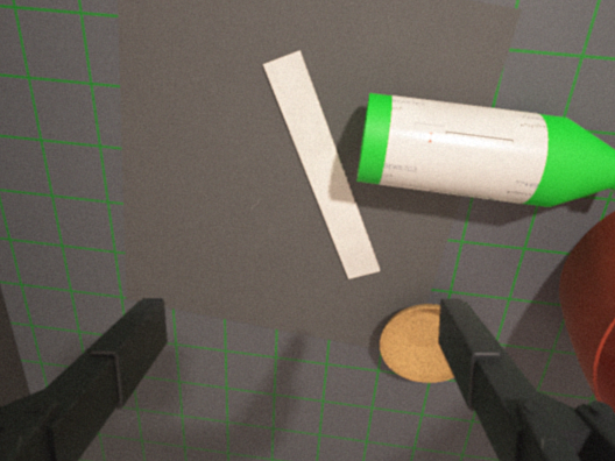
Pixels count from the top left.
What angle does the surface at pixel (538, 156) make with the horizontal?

21°

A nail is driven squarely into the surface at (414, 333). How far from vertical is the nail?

0°

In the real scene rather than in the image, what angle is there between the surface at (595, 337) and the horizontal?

90°

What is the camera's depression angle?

61°

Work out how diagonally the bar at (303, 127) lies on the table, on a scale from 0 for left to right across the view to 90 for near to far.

69°

